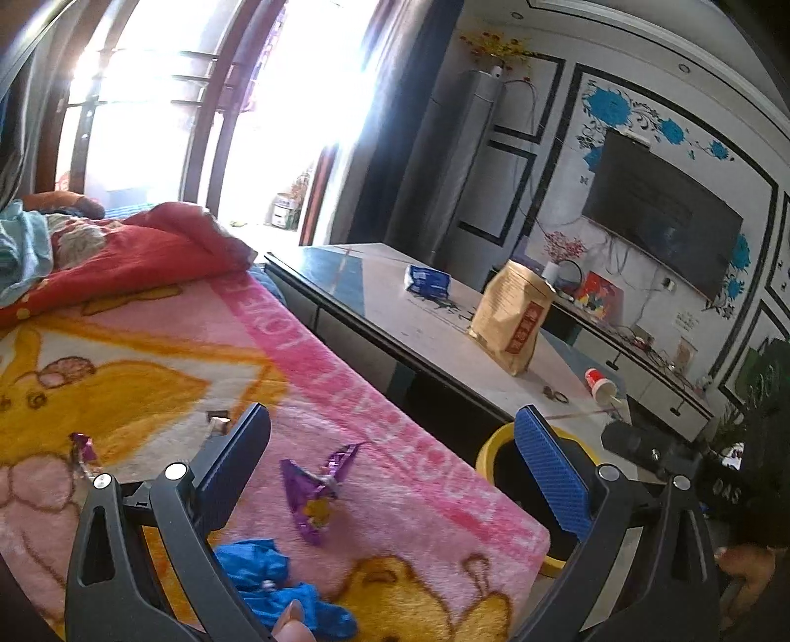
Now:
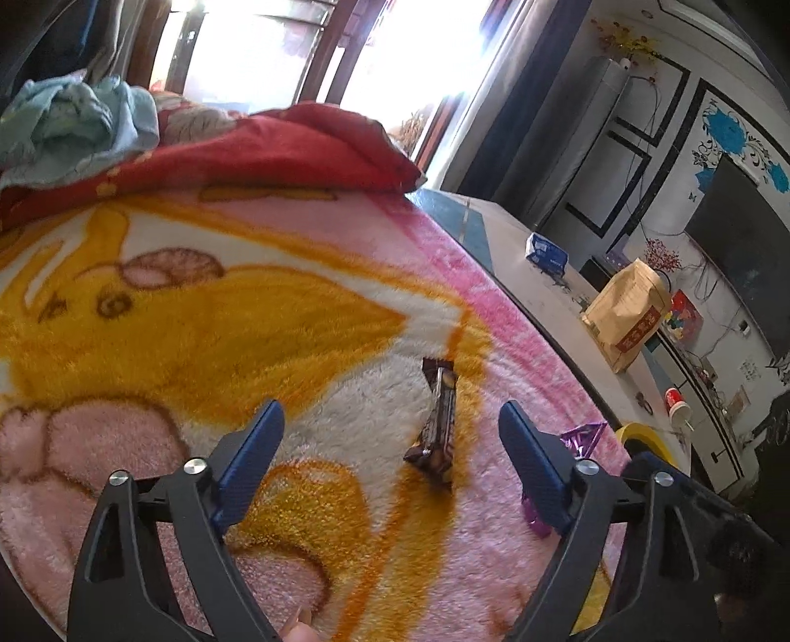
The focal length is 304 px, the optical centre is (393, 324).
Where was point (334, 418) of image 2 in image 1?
[150, 456]
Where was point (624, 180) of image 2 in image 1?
[513, 184]
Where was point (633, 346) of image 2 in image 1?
[523, 346]
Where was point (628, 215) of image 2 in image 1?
[523, 217]
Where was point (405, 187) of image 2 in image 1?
[240, 265]
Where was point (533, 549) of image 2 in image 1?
[304, 554]
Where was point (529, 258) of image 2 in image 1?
[409, 289]
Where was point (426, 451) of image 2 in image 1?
hidden
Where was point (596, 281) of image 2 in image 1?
hidden
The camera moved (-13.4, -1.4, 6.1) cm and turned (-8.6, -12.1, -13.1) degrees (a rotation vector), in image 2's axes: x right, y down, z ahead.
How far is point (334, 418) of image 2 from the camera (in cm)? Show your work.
Same point in image 1: (150, 456)
Lens distortion: too large to triangulate
Depth by eye ≈ 14.8 cm
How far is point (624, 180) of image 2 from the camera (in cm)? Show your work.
Same point in image 1: (513, 184)
Lens distortion: too large to triangulate
Depth by eye ≈ 154.8 cm
